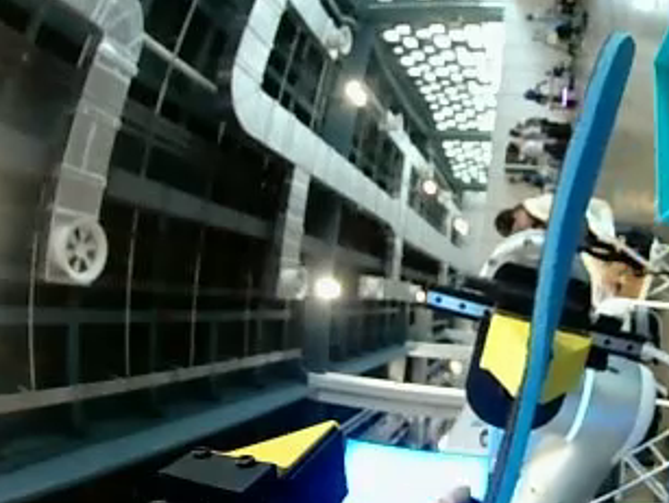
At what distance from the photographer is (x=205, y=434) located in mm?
5423

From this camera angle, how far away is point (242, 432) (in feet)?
19.882

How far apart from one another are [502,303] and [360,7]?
28.822ft

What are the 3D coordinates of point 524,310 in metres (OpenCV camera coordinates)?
(0.109, 0.035, 0.249)

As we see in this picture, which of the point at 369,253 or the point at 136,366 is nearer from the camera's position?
the point at 136,366

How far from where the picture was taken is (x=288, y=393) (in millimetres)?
6772

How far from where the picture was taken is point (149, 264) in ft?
16.495

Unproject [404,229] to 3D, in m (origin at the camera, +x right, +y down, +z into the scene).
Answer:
(1.281, -0.399, 8.391)

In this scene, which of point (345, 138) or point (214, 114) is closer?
point (214, 114)

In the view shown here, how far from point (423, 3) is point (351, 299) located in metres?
5.496

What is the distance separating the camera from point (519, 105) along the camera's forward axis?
7.202 meters

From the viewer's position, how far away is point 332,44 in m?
7.063

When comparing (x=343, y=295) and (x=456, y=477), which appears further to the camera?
(x=343, y=295)

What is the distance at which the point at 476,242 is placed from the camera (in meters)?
7.799

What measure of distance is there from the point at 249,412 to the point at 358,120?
5205mm

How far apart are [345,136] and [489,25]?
3.181 meters

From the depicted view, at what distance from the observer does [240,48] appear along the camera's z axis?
5.160 m
